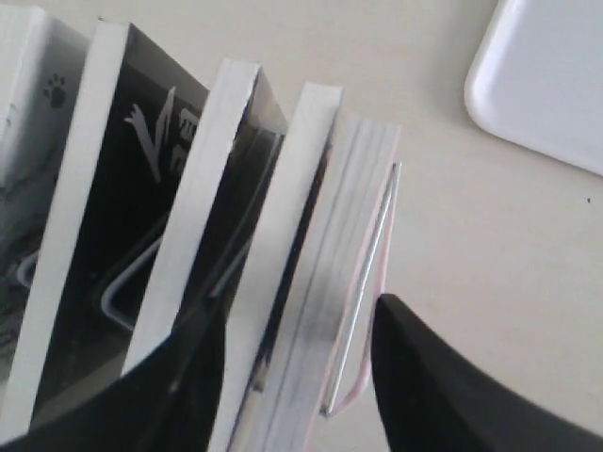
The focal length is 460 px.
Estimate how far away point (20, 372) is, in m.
0.148
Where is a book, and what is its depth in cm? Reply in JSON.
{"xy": [138, 105], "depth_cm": 16.1}
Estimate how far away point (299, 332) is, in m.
0.131
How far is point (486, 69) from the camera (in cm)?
32.2
